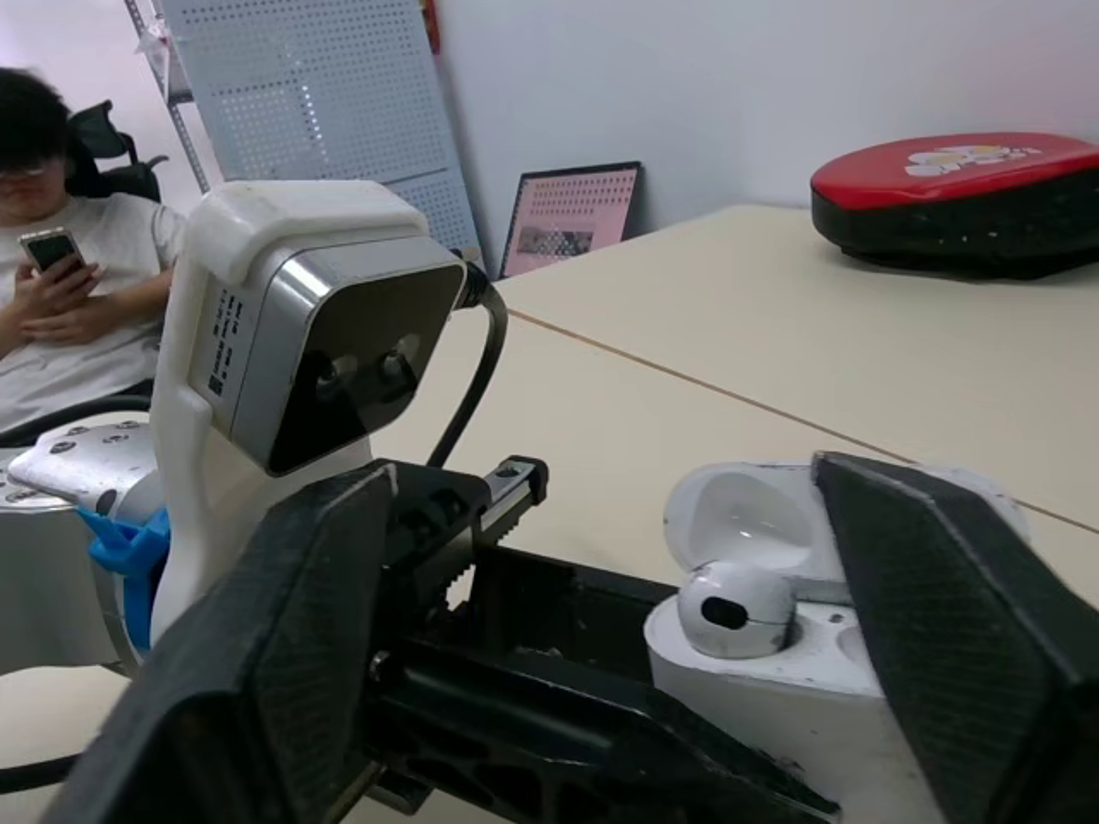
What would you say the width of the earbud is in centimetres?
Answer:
approximately 1.6 cm
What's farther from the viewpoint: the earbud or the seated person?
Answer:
the seated person
